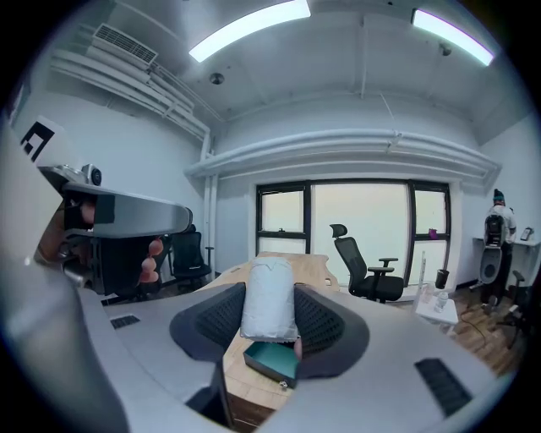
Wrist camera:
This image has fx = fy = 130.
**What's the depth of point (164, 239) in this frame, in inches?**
48.1in.

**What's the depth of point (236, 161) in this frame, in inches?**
68.4in.

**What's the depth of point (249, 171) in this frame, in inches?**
82.0in.

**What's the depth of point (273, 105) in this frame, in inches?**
71.5in.

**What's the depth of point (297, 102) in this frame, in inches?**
67.3in.

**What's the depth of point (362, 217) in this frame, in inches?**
69.3in.

